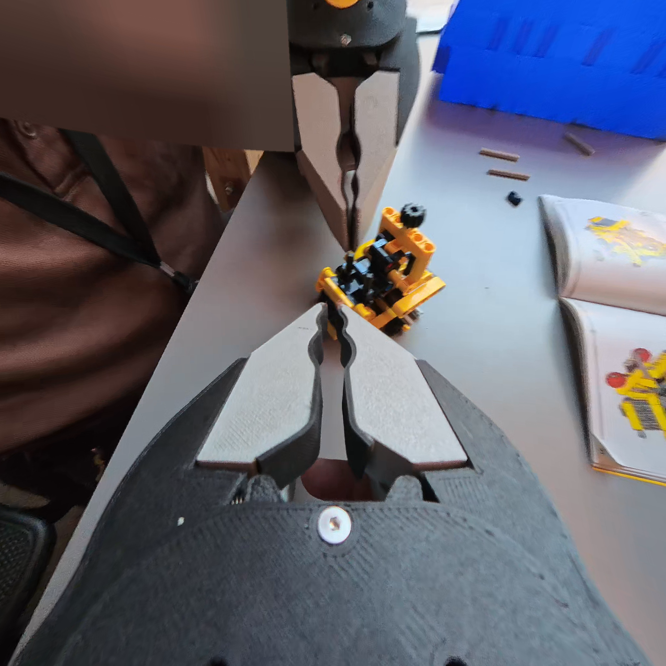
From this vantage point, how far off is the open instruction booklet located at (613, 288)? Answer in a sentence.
From the viewpoint of this photo, the open instruction booklet located at (613, 288) is 20.3 cm away.

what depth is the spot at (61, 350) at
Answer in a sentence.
In this image, the depth of the spot at (61, 350) is roughly 19.0 cm.

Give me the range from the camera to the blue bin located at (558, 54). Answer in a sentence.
In camera coordinates, the blue bin located at (558, 54) has a depth of 27.9 cm.

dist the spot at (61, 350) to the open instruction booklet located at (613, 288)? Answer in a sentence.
The direct distance between the spot at (61, 350) and the open instruction booklet located at (613, 288) works out to 39.1 cm.

